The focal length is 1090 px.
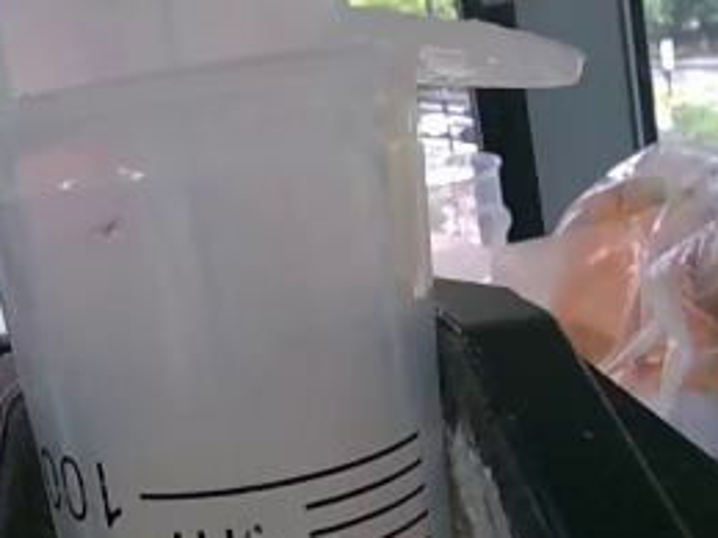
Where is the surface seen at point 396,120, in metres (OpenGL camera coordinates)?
(0.002, 0.011, -0.080)

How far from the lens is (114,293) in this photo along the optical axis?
0.242 feet

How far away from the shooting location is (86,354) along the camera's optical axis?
0.247 feet

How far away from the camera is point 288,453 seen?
7.6 cm

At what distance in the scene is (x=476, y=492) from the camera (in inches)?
3.21

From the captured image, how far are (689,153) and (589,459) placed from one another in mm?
373

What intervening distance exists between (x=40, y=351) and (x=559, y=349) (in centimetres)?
3.8

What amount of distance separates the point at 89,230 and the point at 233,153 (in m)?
0.011

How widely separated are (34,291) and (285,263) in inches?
0.72

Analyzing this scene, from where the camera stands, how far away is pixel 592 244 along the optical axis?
463mm

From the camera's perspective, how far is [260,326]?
75 millimetres

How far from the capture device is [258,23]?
0.076 m

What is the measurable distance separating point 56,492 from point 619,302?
1.266 feet

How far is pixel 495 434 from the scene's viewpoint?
0.075 m

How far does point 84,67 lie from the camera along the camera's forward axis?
75mm

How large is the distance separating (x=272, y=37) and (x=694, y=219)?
371 mm

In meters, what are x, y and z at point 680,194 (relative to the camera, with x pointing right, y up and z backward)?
(0.115, 0.027, -0.432)

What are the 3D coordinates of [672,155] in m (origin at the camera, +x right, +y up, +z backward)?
(0.113, 0.041, -0.435)
